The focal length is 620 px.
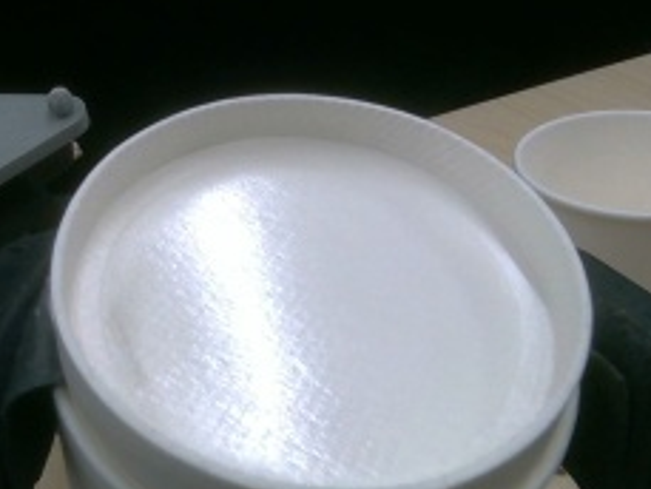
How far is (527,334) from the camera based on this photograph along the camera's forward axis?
0.080 metres

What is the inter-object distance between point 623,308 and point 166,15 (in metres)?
0.724

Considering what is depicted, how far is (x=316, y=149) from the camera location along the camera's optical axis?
0.318ft

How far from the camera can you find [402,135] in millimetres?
96

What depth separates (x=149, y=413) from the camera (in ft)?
0.216

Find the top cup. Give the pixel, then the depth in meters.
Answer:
[322, 311], 0.079 meters

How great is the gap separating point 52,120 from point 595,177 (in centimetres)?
25.4

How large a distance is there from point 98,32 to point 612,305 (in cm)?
72.1

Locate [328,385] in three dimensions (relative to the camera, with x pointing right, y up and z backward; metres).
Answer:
(0.000, -0.016, -0.072)

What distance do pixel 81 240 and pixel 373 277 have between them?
0.039m

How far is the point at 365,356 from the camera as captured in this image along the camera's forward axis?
75mm

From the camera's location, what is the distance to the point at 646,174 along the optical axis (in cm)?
30.9

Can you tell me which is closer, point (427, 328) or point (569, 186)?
point (427, 328)

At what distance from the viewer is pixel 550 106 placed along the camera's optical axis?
521 mm

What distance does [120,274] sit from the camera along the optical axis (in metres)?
0.077

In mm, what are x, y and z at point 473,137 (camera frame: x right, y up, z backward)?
(109, 82, -491)

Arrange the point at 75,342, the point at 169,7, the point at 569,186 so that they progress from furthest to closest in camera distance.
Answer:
the point at 169,7, the point at 569,186, the point at 75,342

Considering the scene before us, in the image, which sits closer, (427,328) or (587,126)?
(427,328)
